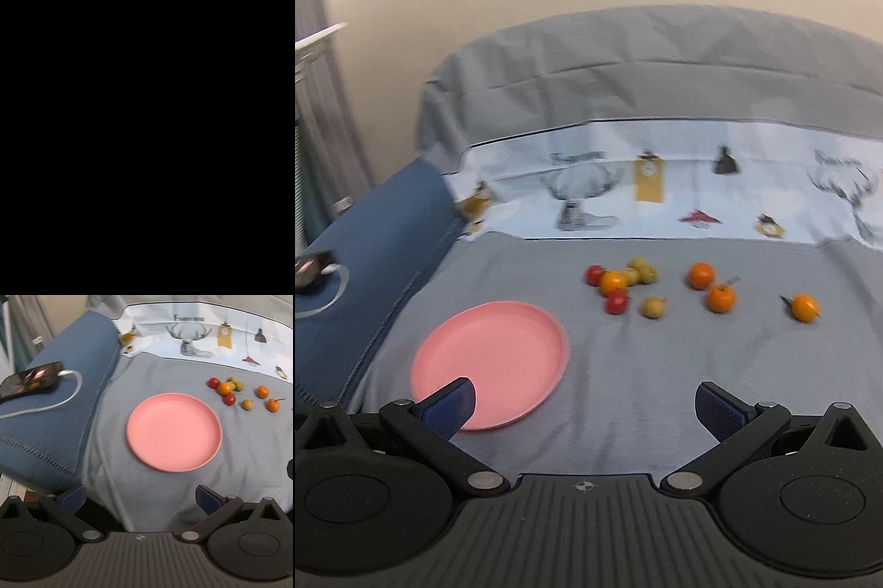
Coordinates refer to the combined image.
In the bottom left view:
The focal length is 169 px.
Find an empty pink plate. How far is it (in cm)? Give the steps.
Position in the image: (175, 432)
Edges: (125, 432), (222, 432)
Size in the image = 222 - 125 = 97 px
Actual size ≈ 19.9 cm
Depth = focal length * actual size / size in the image = 169 * 19.9 / 97 = 34.7 cm
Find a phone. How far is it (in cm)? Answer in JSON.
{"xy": [31, 381], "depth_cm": 24.6}
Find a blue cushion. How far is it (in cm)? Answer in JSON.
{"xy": [56, 407], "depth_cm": 25.3}
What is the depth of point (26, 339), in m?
0.527
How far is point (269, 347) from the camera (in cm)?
45.4
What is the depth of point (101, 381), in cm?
42.0
